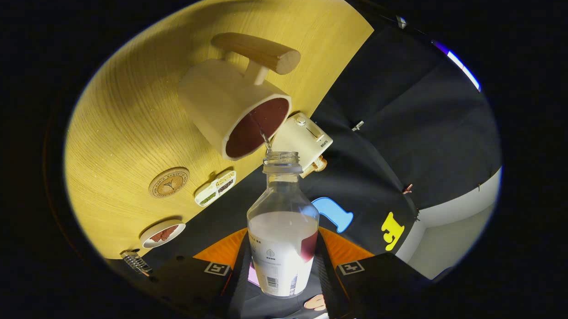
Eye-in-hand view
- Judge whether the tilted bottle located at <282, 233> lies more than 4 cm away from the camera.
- Yes.
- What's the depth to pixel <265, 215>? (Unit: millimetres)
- 99 mm.
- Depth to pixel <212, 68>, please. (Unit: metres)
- 0.092 m.
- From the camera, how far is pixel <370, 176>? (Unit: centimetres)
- 99.2 cm.
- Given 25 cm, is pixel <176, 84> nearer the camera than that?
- Yes.
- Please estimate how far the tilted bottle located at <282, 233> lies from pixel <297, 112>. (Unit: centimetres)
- 48.7 cm.
